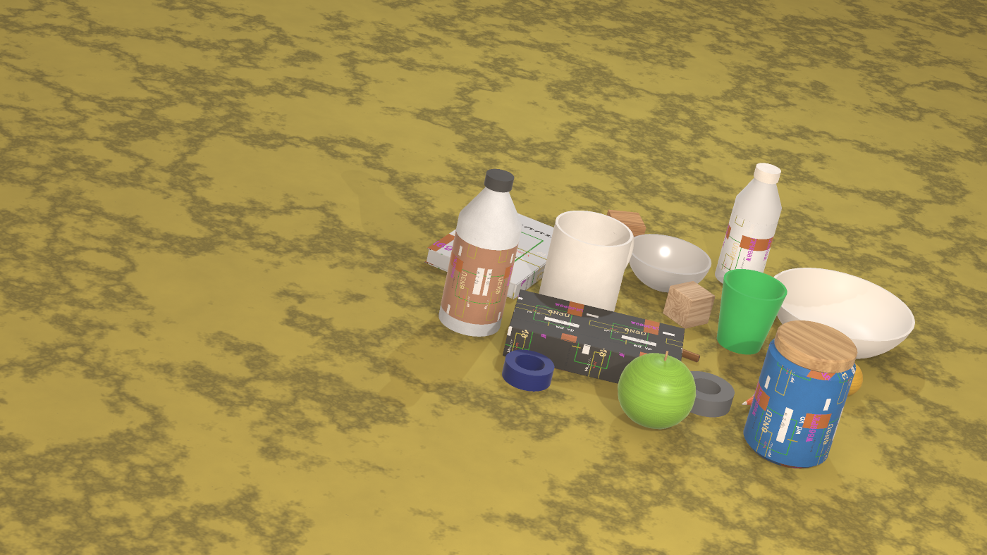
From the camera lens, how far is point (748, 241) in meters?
2.18

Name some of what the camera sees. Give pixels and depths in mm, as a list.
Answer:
- bottle (751, 223): 2168 mm
- cup (748, 309): 2026 mm

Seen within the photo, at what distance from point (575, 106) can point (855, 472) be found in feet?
3.02

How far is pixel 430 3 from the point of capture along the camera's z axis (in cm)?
292.2

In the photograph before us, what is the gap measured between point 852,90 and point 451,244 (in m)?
1.06

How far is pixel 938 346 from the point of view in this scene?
85.54 inches

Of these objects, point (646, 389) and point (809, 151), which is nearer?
point (646, 389)

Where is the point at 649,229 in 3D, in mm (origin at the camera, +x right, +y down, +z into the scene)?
(197, -60, 2311)

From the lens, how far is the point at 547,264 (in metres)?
2.06

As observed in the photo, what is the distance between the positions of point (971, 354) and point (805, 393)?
0.44 m

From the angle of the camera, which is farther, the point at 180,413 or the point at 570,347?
the point at 570,347

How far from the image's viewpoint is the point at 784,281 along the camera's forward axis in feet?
7.07

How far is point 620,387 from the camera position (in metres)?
1.86

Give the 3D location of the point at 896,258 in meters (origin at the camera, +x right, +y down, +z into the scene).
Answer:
(0.522, -0.024, 2.379)

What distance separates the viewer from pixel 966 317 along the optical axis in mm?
2259

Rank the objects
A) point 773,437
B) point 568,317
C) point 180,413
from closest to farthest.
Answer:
point 180,413
point 773,437
point 568,317

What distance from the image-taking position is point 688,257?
7.223 feet

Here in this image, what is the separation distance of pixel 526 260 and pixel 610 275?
0.431ft
